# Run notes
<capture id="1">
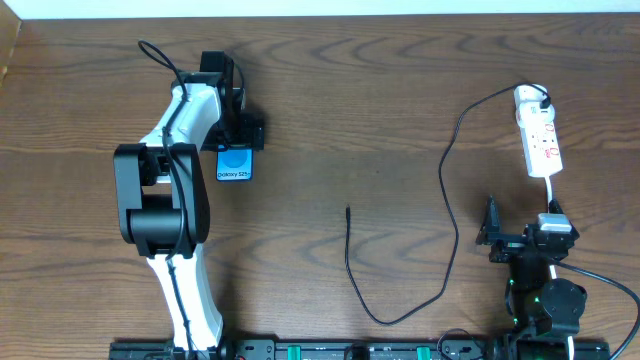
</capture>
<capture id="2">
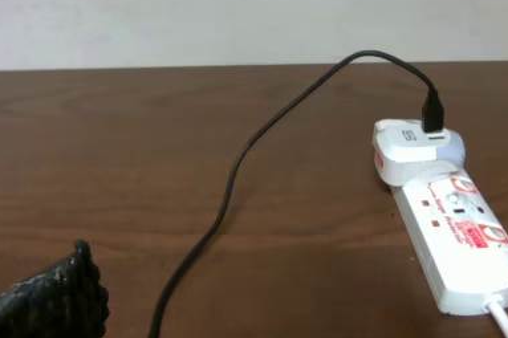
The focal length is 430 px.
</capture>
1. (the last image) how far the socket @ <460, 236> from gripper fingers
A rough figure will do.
~23 cm
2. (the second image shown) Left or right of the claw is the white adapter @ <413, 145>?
Right
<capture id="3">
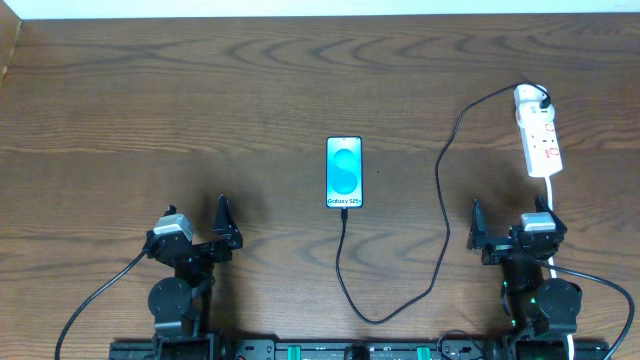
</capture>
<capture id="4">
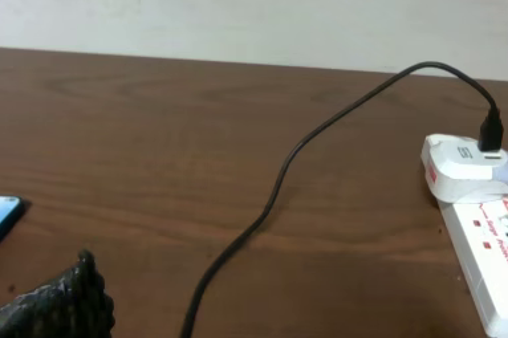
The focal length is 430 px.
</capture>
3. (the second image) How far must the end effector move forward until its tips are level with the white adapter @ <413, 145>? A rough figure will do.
~23 cm
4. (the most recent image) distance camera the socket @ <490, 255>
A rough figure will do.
~30 cm
